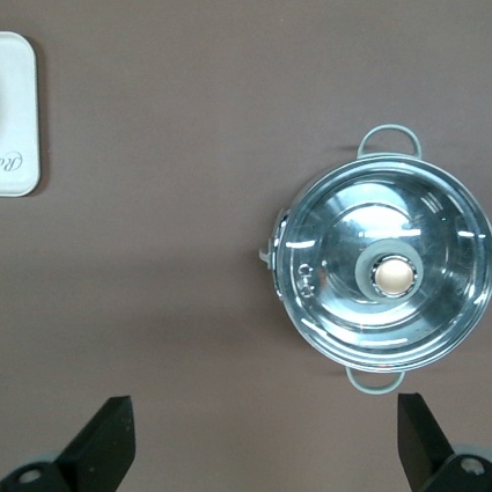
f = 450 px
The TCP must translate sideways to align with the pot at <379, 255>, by 9.7 centimeters to the right.
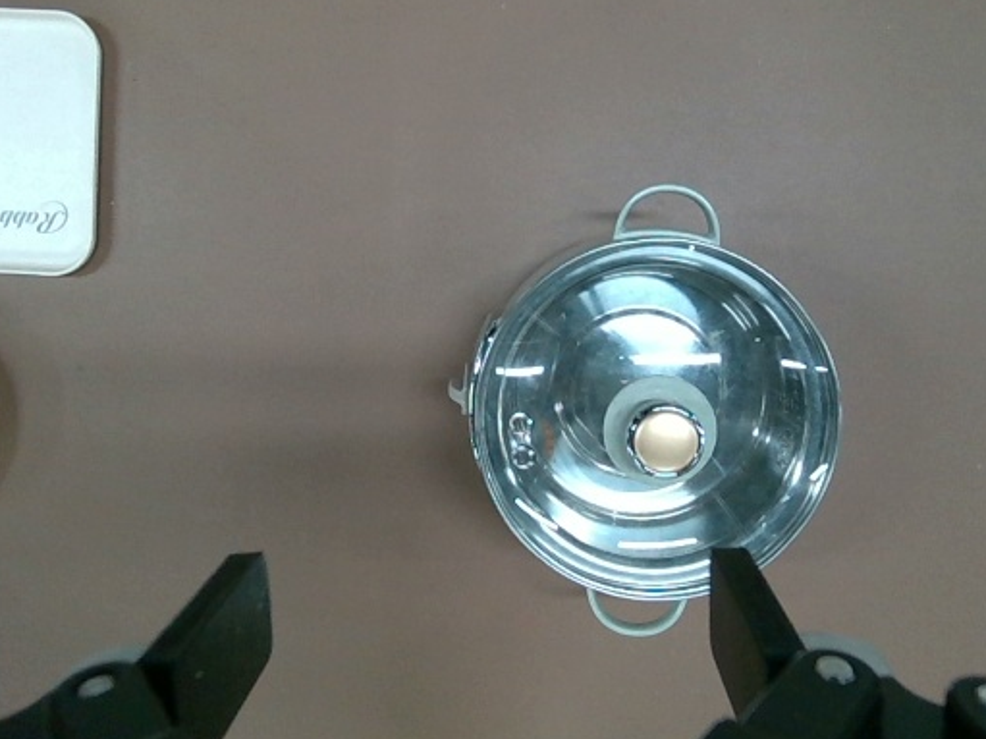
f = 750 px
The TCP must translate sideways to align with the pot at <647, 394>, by 7.9 centimeters to the right.
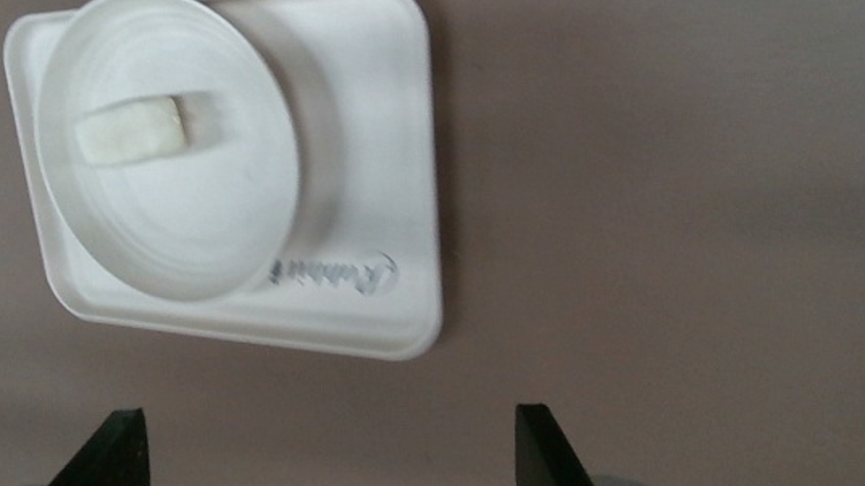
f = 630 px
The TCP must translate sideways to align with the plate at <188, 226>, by 11.3 centimeters to the left.
